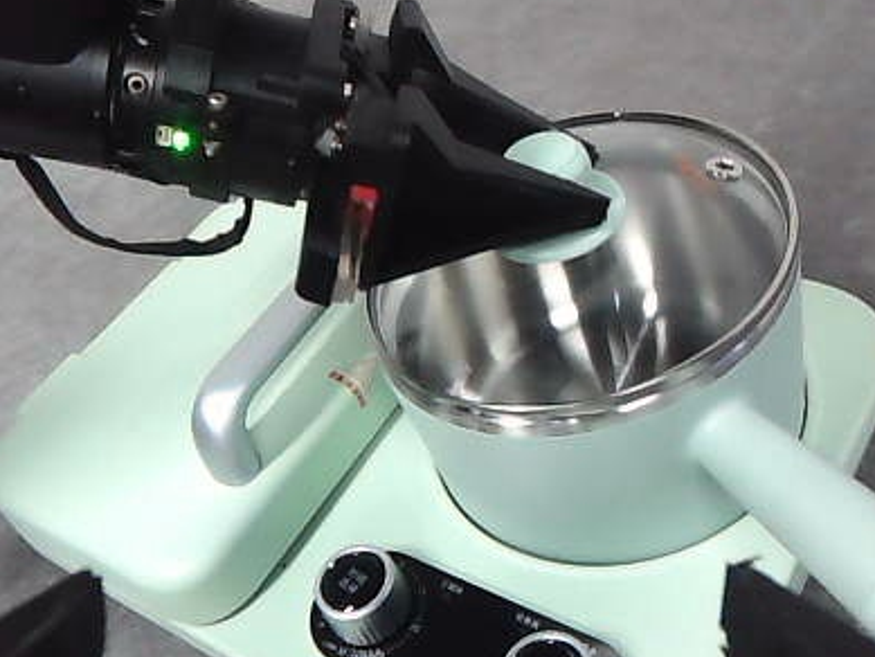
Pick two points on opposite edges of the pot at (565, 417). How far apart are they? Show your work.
Actual span ≈ 13.4 cm
Opposite edges: (460, 503), (801, 350)
Span in pixels = √((801 - 460)² + (503 - 350)²) = 374 px
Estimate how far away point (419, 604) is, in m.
0.384
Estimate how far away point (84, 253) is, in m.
0.746
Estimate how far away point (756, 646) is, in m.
0.109
